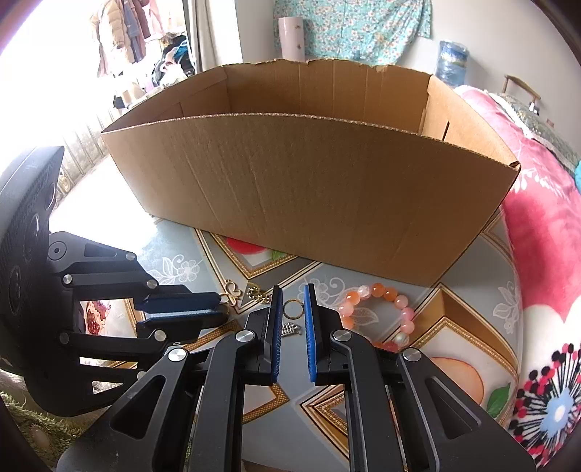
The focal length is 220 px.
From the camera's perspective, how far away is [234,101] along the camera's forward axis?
0.974 feet

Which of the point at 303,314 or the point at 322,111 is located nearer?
the point at 303,314

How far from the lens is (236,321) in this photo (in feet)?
0.475

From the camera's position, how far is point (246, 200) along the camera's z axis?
0.445ft

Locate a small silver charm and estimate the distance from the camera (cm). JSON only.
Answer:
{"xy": [291, 330], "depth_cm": 13.9}

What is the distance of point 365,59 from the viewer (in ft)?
4.552

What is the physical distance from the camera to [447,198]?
84 millimetres

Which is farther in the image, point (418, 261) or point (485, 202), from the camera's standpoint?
point (418, 261)

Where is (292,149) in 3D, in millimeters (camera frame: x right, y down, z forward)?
(-2, -39, 93)

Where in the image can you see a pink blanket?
(537, 225)

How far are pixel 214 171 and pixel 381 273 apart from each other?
0.131 metres

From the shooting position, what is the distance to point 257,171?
111 mm

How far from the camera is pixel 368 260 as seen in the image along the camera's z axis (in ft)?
0.473

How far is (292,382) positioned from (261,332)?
63mm

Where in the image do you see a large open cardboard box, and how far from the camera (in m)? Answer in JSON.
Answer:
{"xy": [312, 189], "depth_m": 0.110}

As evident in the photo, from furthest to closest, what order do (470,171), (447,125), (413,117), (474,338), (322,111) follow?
(322,111)
(413,117)
(447,125)
(474,338)
(470,171)

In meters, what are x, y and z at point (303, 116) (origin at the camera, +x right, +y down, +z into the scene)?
(0.003, -0.047, 0.077)

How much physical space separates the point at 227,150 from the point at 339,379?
0.114 metres

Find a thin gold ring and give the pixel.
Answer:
(292, 309)

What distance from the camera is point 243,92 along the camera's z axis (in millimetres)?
281

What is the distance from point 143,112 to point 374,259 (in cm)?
26.4
